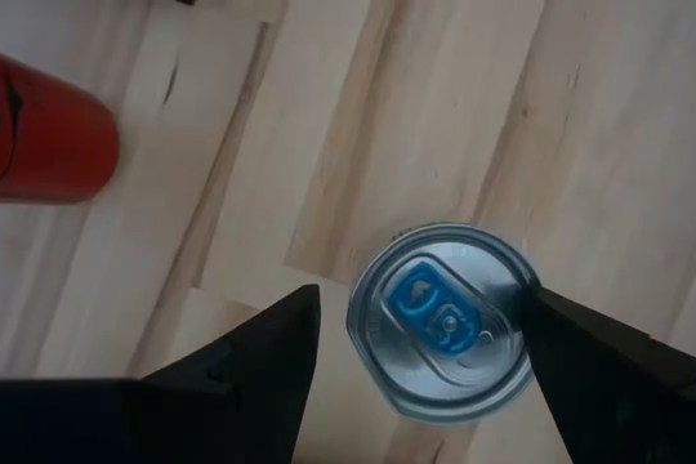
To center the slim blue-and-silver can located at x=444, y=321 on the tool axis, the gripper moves 4 millimeters to the right and 5 millimeters down.
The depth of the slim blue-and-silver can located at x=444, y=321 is 113 millimeters.
